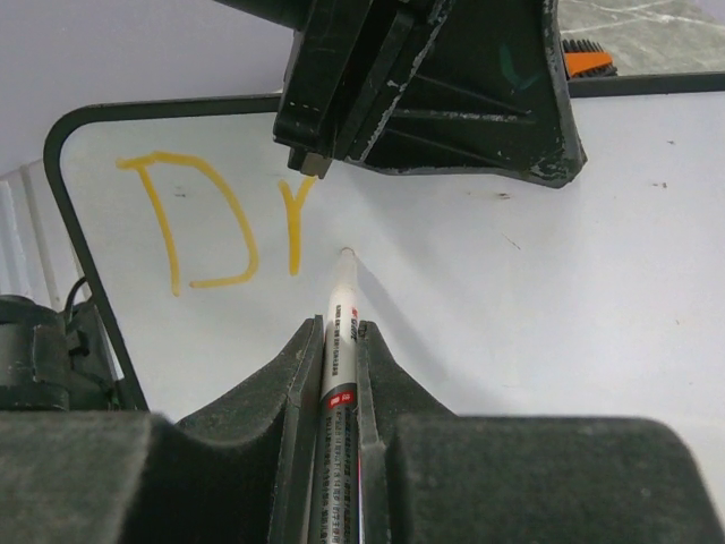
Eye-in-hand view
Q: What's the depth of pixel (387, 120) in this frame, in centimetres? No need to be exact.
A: The camera is 12 centimetres from pixel (387, 120).
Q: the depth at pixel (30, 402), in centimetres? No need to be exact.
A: Around 27 centimetres.
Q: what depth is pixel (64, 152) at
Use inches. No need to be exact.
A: Close to 7 inches.
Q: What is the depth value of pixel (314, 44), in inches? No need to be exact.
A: It's 4 inches away.
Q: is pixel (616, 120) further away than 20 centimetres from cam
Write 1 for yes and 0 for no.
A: 0
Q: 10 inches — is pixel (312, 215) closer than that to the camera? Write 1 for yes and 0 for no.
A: 1
